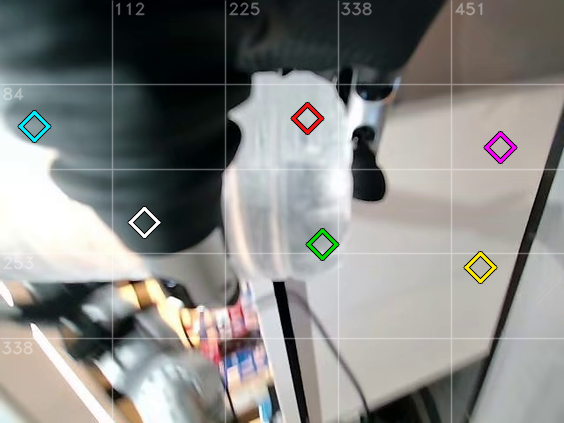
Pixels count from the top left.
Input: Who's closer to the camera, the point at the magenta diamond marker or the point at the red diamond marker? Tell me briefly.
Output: Going with the point at the red diamond marker.
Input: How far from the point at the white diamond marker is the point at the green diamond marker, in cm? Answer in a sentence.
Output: My estimate is 6.8 centimeters.
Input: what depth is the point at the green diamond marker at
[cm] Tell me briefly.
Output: Roughly 11.2 centimeters.
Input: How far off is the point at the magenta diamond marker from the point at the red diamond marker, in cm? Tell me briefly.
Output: Estimated: 66.4 centimeters.
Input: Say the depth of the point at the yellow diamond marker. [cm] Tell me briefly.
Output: Maybe 70.4 centimeters.
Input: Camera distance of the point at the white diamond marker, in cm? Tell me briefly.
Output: Looks like 6.8 centimeters.
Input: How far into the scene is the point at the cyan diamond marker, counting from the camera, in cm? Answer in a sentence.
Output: The camera is 5.0 centimeters from the point at the cyan diamond marker.
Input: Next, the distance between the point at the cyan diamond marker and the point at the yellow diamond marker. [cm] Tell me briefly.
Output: Around 87.8 centimeters, point to point.
